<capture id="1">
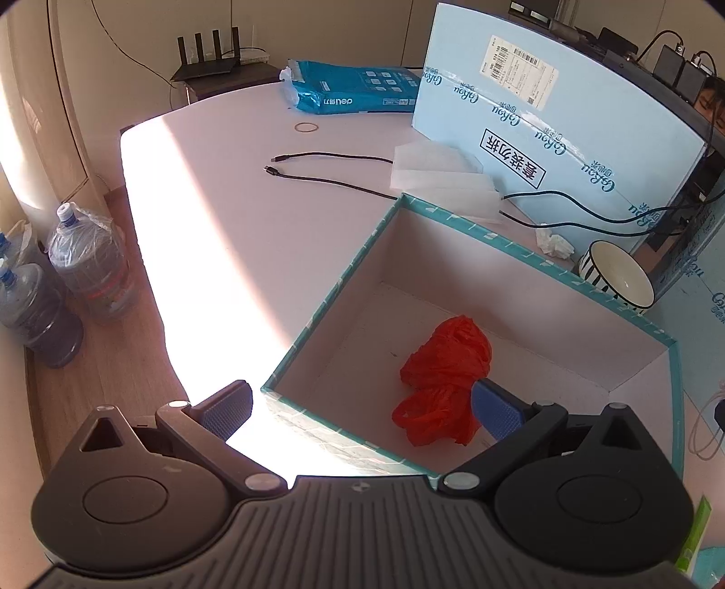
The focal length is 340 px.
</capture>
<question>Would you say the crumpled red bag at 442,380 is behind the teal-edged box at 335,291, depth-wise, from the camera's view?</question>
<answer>yes</answer>
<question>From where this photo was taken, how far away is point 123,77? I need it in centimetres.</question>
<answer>99.2</answer>
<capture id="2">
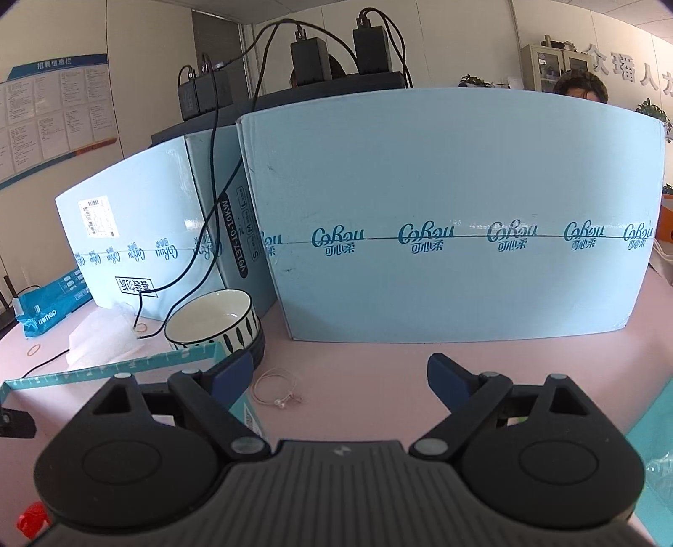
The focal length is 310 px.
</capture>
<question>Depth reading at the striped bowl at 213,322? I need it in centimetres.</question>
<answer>36.6</answer>
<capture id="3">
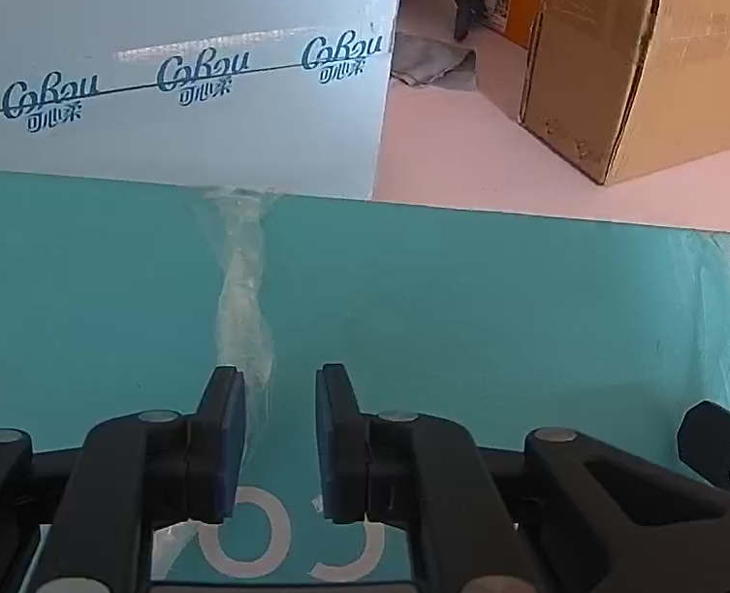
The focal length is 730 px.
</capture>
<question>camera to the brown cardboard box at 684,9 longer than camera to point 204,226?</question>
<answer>yes</answer>
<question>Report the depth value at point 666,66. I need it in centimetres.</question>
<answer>53.8</answer>
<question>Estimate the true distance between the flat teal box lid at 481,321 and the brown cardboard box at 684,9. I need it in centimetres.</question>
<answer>45.1</answer>
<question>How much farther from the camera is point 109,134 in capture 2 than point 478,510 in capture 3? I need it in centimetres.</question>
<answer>155.5</answer>
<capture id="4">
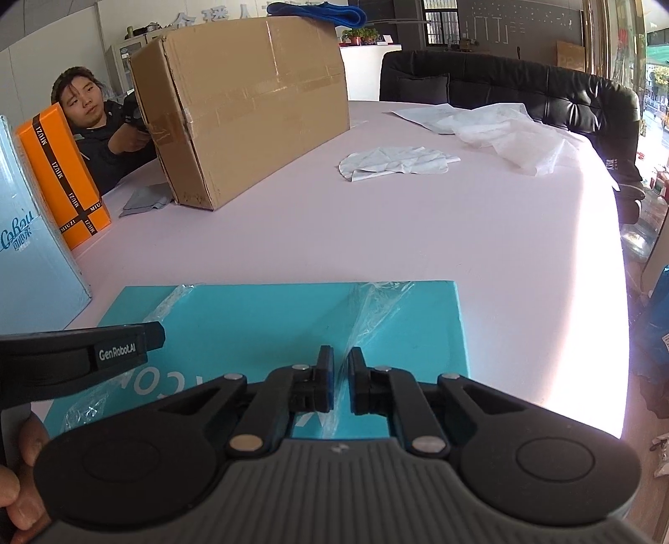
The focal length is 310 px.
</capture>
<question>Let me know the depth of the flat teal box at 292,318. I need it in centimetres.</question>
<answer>17.9</answer>
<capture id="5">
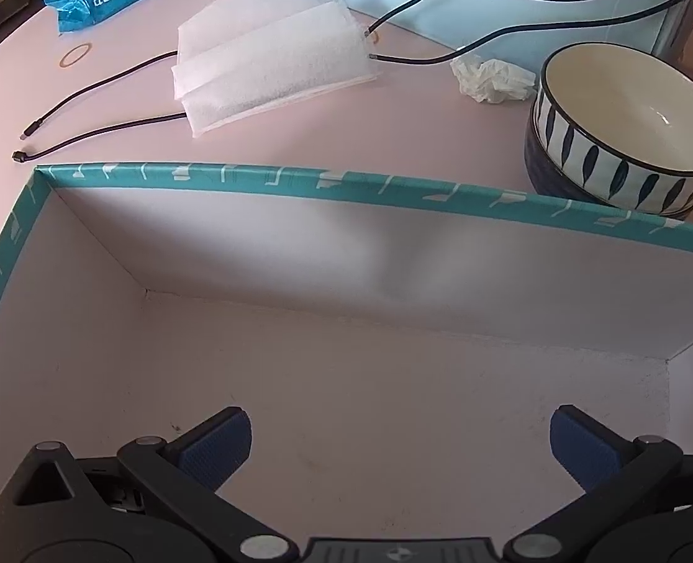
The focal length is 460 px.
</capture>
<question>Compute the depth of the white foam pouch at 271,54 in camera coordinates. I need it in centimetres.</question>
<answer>31.9</answer>
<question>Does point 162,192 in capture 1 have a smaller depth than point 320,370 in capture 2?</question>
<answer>no</answer>
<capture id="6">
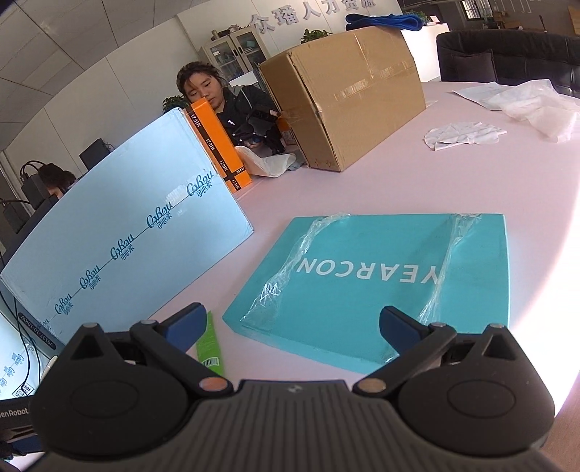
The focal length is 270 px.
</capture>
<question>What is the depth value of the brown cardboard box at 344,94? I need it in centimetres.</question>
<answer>49.5</answer>
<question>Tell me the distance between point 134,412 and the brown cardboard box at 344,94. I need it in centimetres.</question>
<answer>58.5</answer>
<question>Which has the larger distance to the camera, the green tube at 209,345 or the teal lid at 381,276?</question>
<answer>green tube</answer>
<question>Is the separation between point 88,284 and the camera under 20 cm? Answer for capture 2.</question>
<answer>no</answer>
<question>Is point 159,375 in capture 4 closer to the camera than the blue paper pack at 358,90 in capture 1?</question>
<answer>yes</answer>
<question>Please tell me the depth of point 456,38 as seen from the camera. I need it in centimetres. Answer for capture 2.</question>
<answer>270.1</answer>
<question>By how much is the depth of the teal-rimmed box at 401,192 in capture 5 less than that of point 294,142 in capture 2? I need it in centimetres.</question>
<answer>13.2</answer>
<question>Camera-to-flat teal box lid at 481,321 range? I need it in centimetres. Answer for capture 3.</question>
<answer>19.1</answer>
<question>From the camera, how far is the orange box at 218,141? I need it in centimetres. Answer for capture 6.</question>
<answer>61.0</answer>
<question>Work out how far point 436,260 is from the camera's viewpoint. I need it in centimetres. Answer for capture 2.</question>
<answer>29.8</answer>
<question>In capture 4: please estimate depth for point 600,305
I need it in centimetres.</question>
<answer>19.3</answer>
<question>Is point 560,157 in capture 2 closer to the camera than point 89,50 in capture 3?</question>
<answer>yes</answer>
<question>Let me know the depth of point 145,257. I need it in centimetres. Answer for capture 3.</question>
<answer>18.5</answer>
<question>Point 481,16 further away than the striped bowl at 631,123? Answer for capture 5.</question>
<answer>yes</answer>
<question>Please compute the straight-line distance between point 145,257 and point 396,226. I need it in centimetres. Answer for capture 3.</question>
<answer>6.8</answer>
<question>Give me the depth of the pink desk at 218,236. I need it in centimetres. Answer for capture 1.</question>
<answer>38.4</answer>
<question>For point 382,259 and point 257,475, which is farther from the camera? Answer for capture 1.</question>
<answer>point 382,259</answer>
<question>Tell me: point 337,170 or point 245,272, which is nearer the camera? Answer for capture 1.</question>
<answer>point 245,272</answer>
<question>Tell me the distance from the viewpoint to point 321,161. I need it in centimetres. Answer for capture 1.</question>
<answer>49.4</answer>
